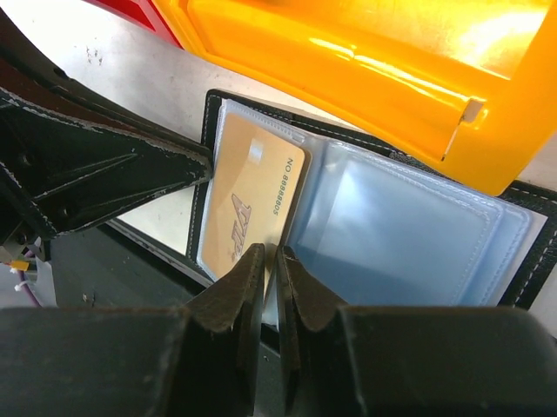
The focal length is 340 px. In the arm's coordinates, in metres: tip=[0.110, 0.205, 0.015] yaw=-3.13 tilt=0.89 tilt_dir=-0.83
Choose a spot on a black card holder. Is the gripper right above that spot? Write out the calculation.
Black card holder: pixel (540, 200)
Going straight down, the gripper lands at: (276, 247)
Error right in the image ≈ 0.089 m
Error up in the image ≈ 0.034 m
Image right, in the arm's axes = (cos(yaw), sin(yaw)) = (cos(-3.13), sin(-3.13)) = (-1.000, -0.012)
Image up, in the arm's axes = (-sin(yaw), cos(yaw)) = (0.012, -1.000)
Move = error right × image right + error up × image up = 0.089 × (-1.000, -0.012) + 0.034 × (0.012, -1.000) = (-0.089, -0.035) m
Goal = tip + move = (0.110, 0.205) + (-0.089, -0.035) = (0.021, 0.170) m
Length of the move = √((-0.089)² + (-0.035)²) = 0.096 m
Lined up (within 0.02 m)? 0.096 ≥ 0.02, so no
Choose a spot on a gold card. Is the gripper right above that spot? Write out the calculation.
Gold card: pixel (258, 168)
Going straight down, the gripper lands at: (276, 247)
Error right in the image ≈ -0.014 m
Error up in the image ≈ 0.034 m
Image right, in the arm's axes = (cos(yaw), sin(yaw)) = (cos(-3.13), sin(-3.13)) = (-1.000, -0.012)
Image up, in the arm's axes = (-sin(yaw), cos(yaw)) = (0.012, -1.000)
Move = error right × image right + error up × image up = -0.014 × (-1.000, -0.012) + 0.034 × (0.012, -1.000) = (0.014, -0.034) m
Goal = tip + move = (0.110, 0.205) + (0.014, -0.034) = (0.124, 0.171) m
Length of the move = √(0.014² + (-0.034)²) = 0.037 m
Lined up (within 0.02 m)? 0.037 ≥ 0.02, so no
